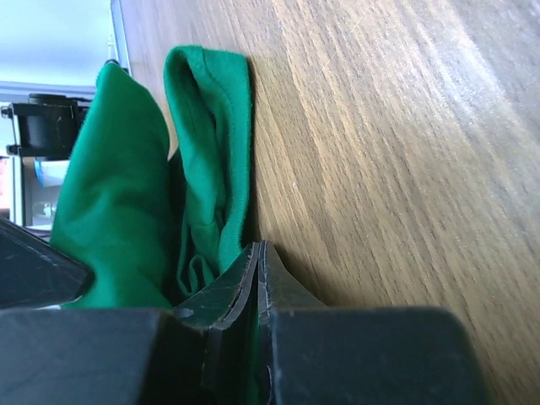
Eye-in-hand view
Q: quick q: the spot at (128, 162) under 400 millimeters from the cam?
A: Yes.
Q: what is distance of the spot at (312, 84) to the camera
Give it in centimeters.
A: 10.7 centimeters.
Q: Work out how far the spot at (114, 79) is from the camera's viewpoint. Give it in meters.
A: 0.165 meters.
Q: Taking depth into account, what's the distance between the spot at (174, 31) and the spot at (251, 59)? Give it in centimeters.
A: 14.6 centimeters.
